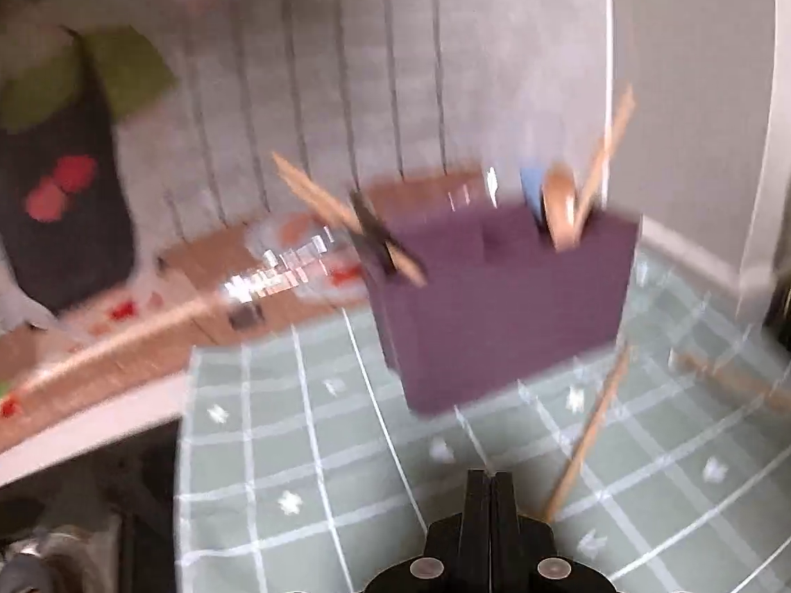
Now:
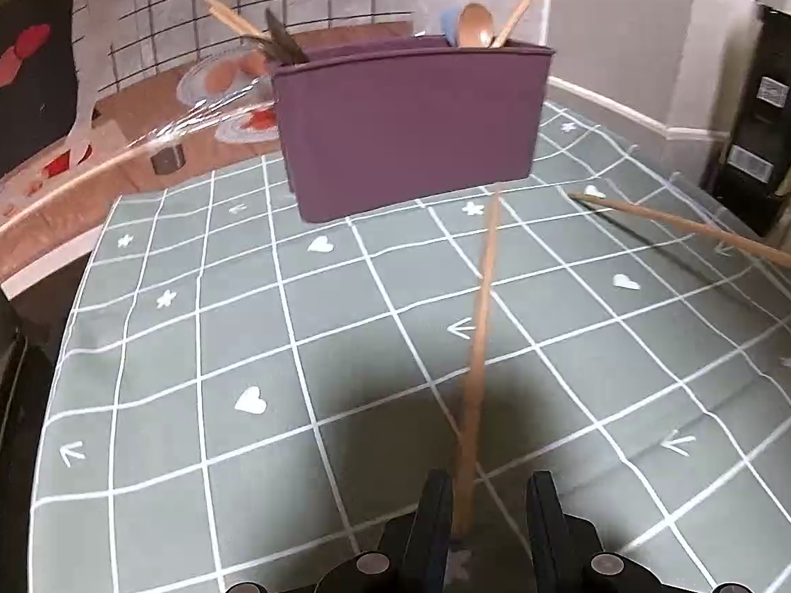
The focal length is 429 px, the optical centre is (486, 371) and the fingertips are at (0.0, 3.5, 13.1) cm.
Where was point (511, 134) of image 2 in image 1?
[601, 309]
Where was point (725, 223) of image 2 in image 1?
out of view
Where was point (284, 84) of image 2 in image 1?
[392, 292]
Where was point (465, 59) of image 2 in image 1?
[566, 251]
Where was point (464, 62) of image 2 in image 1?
[565, 254]
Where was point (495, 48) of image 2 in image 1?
[583, 221]
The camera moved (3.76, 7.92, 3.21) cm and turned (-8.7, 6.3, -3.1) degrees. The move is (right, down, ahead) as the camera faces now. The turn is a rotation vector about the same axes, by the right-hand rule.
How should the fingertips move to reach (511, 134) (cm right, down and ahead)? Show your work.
Match in image 1: (601, 309)
Lens distortion: too large to triangulate
Depth ~ 27.0 cm
Right of the camera ~ 1.7 cm
Down from the camera ~ -16.7 cm
Offset = (right, down, depth) - fingertips = (1.7, -16.7, 27.0) - (0.0, 3.5, 13.1) = (1.7, -20.2, 13.9) cm
Would the fingertips close on that exact spot? no
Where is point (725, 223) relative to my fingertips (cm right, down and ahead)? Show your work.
Match in image 1: out of view, so can't triangulate
Depth ~ 26.2 cm
Right of the camera ~ 17.3 cm
Down from the camera ~ -10.7 cm
Offset = (right, down, depth) - fingertips = (17.3, -10.7, 26.2) - (0.0, 3.5, 13.1) = (17.3, -14.2, 13.1) cm
Would the fingertips close on that exact spot? no
